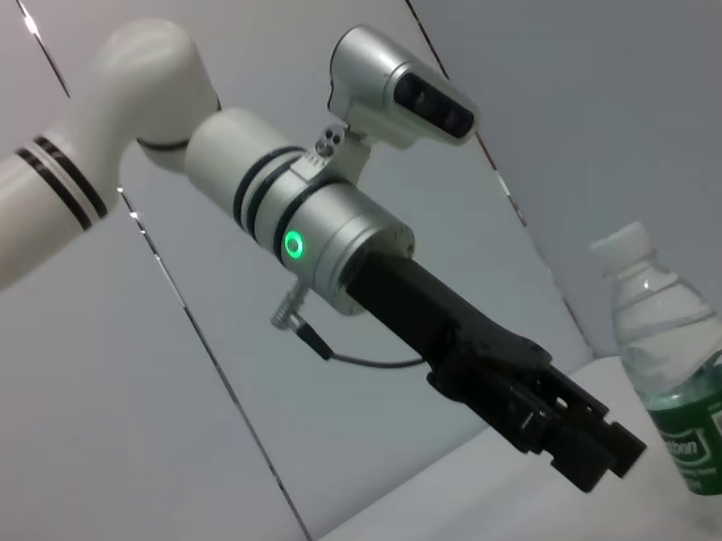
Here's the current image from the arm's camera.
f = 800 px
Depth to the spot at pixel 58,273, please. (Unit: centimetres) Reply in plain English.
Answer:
The distance from the camera to the spot at pixel 58,273 is 82.7 cm.
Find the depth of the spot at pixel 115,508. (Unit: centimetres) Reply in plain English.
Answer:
The estimated depth of the spot at pixel 115,508 from the camera is 80.8 cm.
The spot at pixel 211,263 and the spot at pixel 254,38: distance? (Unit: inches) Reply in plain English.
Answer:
As the crow flies, the spot at pixel 211,263 to the spot at pixel 254,38 is 10.2 in.
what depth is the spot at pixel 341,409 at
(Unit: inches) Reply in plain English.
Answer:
The distance from the camera to the spot at pixel 341,409 is 34.6 in.
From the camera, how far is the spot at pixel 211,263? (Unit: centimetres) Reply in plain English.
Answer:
The distance from the camera to the spot at pixel 211,263 is 86.9 cm.
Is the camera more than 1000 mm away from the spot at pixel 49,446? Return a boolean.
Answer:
false
